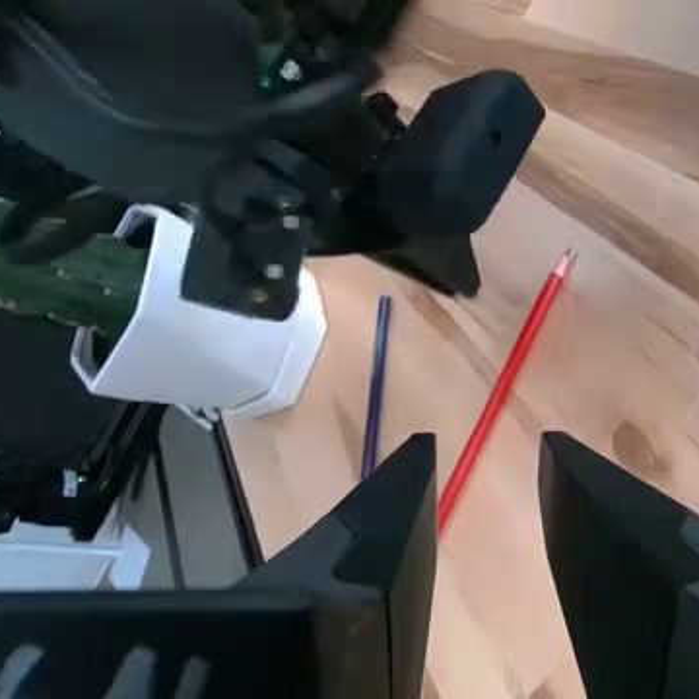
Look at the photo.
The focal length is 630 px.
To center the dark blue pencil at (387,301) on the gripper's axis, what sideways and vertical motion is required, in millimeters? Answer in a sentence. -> It's 44 mm left and 66 mm down in the gripper's frame.
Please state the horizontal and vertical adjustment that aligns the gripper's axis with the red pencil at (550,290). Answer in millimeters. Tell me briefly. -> Shift 50 mm right and 31 mm down.
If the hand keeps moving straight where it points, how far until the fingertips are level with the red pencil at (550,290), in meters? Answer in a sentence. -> The along-axis distance from the fingertips to the red pencil at (550,290) works out to 0.227 m.
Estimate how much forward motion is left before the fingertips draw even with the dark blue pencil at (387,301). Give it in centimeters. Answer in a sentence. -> In the gripper's forward direction, the gap from the tips to the dark blue pencil at (387,301) measures 32.7 cm.
